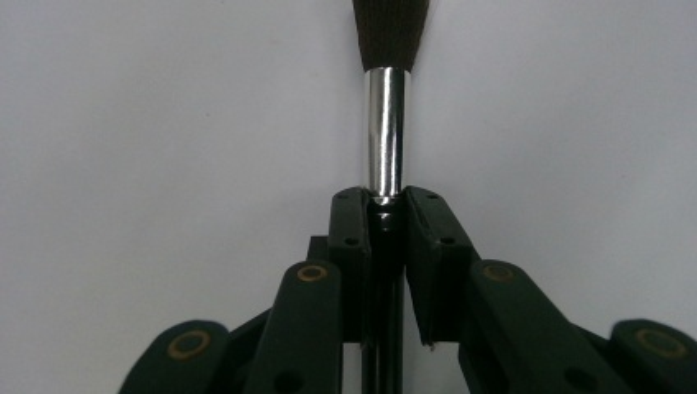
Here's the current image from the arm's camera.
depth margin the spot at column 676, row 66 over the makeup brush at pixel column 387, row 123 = 2.2 cm
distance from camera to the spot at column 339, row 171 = 11.3 cm
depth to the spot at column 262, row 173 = 11.4 cm
